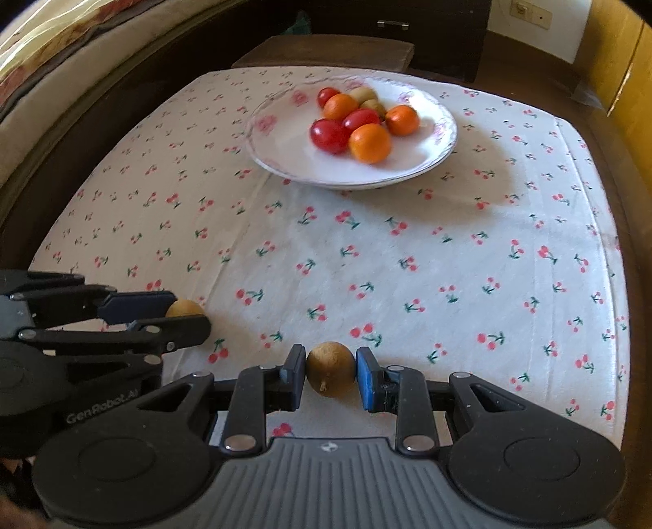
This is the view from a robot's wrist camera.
Query: Compare the depth of point (497, 407) and point (424, 305). Which is farther?
Result: Point (424, 305), by depth.
Query: is point (573, 373) nearer to camera compared to point (181, 68)
(Y/N)
Result: Y
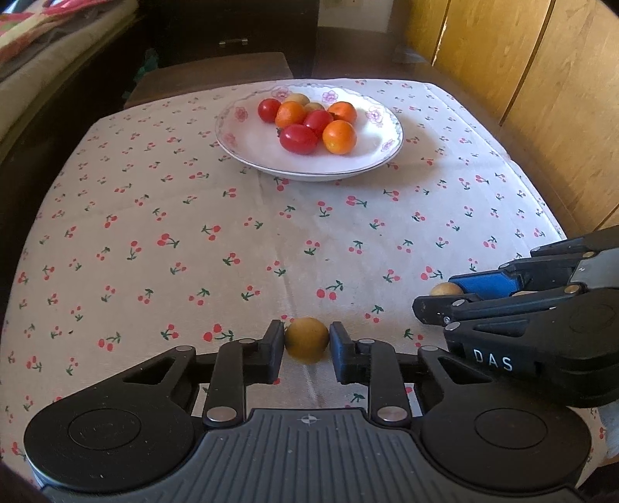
Query: Compare the depth of point (461, 93) and point (462, 223). Which is farther?
Result: Point (461, 93), by depth.
Query: is point (420, 114) nearer to camera compared to point (433, 89)
(Y/N)
Result: Y
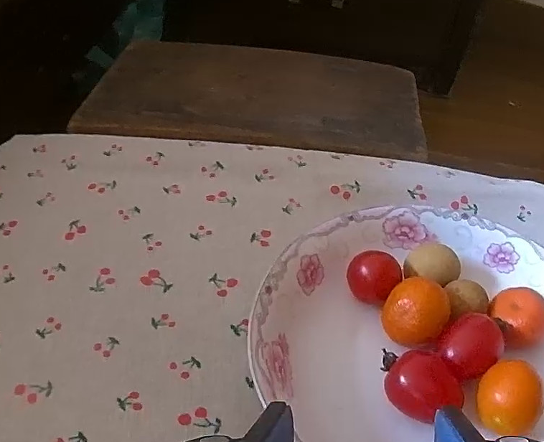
Query: Compare the depth of point (94, 149) and point (399, 75). Which is farther?
Result: Point (399, 75), by depth.
Query: is point (63, 18) nearer to camera compared to point (416, 318)
(Y/N)
Result: N
